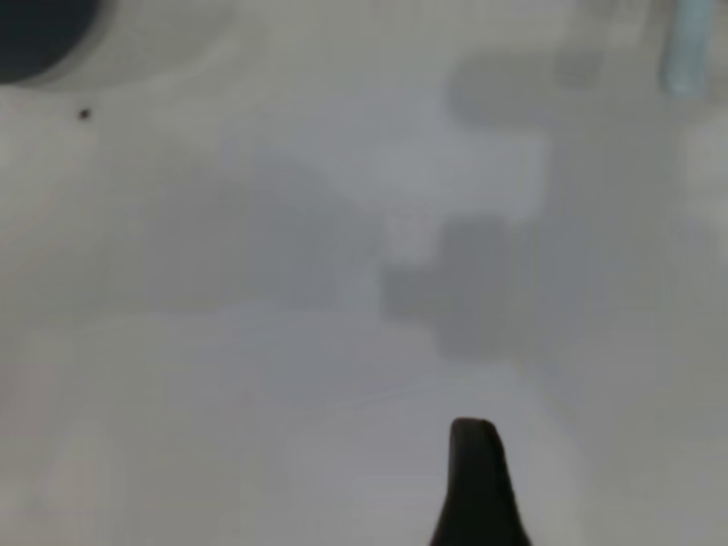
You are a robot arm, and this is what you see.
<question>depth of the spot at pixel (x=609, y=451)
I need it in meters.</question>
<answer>Maybe 0.282 m.</answer>
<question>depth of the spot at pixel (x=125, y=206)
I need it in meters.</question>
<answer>Maybe 0.288 m.</answer>
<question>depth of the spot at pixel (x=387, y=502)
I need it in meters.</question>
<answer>Maybe 0.296 m.</answer>
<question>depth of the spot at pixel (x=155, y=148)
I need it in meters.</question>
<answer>Maybe 0.283 m.</answer>
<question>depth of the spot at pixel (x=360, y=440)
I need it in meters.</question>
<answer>Maybe 0.293 m.</answer>
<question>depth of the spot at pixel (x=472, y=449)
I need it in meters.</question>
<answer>Maybe 0.109 m.</answer>
